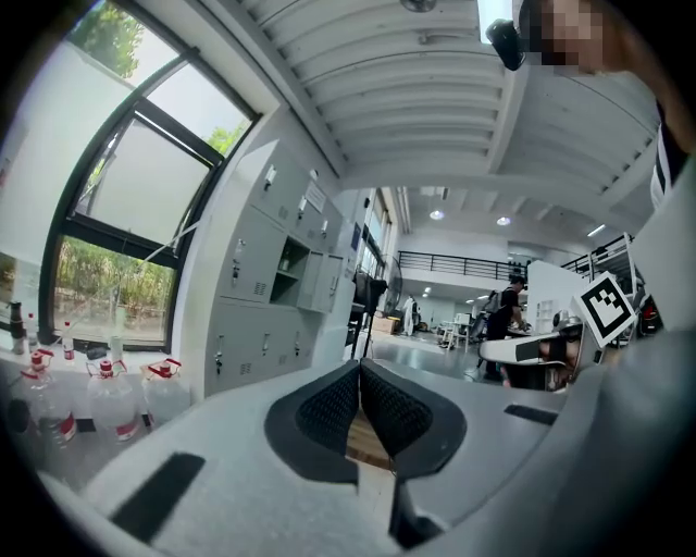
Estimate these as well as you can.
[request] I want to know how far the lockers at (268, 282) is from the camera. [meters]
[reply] Estimated at 0.852 meters.
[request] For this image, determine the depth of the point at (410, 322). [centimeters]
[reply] That's 468.9 centimeters.
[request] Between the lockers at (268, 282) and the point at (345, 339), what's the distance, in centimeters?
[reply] About 116.6 centimeters, straight-line.
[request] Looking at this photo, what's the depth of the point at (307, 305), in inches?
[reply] That's 43.7 inches.
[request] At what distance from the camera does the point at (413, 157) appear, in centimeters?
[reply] The camera is 170.5 centimeters from the point at (413, 157).
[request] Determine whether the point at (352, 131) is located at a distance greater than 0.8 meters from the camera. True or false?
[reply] true
